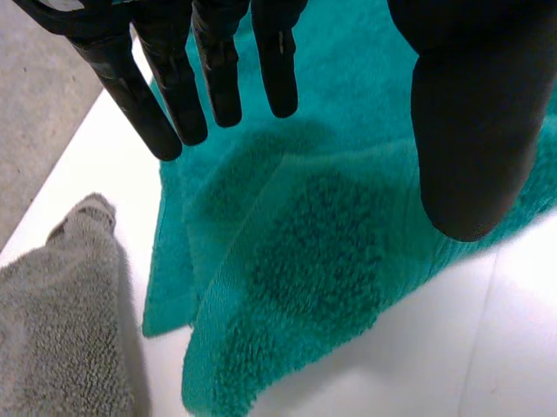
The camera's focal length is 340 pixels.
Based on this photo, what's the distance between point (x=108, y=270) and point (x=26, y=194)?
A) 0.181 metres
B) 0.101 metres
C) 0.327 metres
C
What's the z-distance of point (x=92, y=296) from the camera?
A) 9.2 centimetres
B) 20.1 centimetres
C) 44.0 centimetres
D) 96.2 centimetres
B
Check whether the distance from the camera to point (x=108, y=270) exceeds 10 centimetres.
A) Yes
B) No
A
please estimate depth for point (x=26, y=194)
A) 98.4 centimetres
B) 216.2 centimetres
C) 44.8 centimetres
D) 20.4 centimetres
C
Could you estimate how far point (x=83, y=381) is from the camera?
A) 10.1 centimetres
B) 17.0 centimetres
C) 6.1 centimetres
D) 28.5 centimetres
B
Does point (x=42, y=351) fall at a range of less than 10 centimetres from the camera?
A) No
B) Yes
A
